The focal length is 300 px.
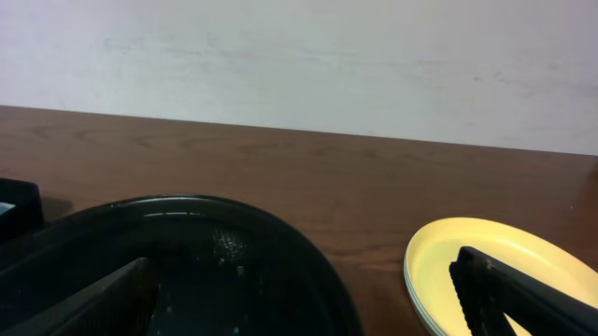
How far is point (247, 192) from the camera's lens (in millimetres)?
422

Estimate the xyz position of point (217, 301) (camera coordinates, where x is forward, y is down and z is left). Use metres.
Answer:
(0.269, 0.120, 0.070)

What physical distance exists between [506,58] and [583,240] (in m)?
0.323

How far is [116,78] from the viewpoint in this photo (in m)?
0.590

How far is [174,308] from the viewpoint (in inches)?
10.23

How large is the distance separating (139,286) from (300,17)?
0.516 m

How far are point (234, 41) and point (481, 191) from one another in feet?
1.571

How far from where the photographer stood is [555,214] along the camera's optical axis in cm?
42.3

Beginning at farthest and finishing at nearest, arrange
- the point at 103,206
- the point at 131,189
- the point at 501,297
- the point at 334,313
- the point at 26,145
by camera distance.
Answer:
the point at 26,145
the point at 131,189
the point at 103,206
the point at 334,313
the point at 501,297

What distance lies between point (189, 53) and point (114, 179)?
26.7 centimetres

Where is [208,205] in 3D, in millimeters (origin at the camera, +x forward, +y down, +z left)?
(357, 46, 103)

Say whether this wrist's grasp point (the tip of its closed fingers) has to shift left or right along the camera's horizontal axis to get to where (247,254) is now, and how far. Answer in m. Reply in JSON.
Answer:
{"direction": "left", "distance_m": 0.051}

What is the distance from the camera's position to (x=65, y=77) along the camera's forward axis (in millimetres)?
598

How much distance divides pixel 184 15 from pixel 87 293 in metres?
0.558

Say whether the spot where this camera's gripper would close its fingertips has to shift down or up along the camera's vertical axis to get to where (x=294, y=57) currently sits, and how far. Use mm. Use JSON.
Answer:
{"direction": "up", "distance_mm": 232}

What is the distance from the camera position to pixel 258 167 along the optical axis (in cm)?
48.3

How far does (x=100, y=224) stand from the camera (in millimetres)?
331

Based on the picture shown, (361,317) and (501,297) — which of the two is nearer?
(501,297)

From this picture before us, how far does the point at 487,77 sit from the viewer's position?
1.800 ft

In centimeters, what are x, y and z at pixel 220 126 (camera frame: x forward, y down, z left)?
(61.3, -8.2, 15.4)

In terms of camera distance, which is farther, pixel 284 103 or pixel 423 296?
pixel 284 103

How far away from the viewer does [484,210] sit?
0.421 meters

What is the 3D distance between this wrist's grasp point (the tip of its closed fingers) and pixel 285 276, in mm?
212

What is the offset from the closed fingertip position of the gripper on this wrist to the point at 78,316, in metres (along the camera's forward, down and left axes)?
(-0.031, -0.003, 0.046)

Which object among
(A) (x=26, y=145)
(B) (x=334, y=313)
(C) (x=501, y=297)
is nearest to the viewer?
(C) (x=501, y=297)

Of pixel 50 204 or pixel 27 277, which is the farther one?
pixel 50 204

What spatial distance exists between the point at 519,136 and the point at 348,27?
16.05 inches
